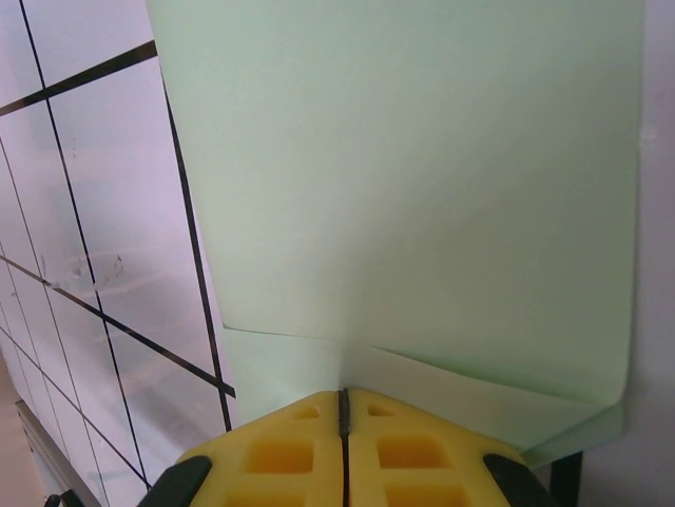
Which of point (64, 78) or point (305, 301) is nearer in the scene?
point (305, 301)

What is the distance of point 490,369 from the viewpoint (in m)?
0.07

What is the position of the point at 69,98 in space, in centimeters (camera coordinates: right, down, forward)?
(-10.1, -6.0, 15.5)

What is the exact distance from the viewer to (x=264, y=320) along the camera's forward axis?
0.353ft

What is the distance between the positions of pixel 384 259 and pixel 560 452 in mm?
41

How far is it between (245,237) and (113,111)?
2.82 inches

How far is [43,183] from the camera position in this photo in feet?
0.68

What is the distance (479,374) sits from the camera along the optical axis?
70mm

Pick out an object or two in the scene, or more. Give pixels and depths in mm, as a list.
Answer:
- paper (422, 180): 67 mm

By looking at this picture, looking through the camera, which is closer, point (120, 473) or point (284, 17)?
point (284, 17)

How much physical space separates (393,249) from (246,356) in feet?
0.21

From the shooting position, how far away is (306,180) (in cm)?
8.4

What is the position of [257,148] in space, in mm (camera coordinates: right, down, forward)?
(-17, -24, 92)

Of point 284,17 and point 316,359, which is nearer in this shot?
point 284,17

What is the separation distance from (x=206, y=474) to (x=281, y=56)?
73 mm

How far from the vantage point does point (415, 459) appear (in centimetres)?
7.1

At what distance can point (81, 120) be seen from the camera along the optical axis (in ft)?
0.50

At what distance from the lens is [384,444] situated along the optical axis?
6.9 centimetres
